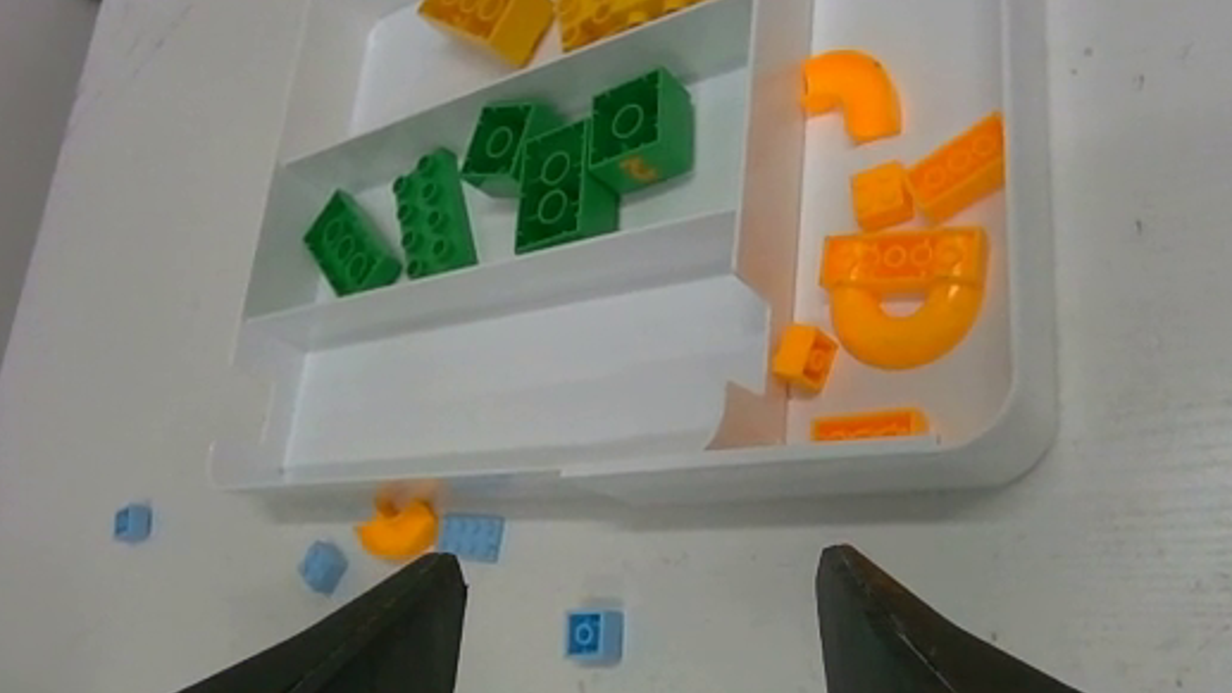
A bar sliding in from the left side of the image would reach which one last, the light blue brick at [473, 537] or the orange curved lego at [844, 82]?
The orange curved lego.
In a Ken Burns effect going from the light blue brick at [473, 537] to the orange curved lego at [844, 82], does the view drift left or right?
Right.
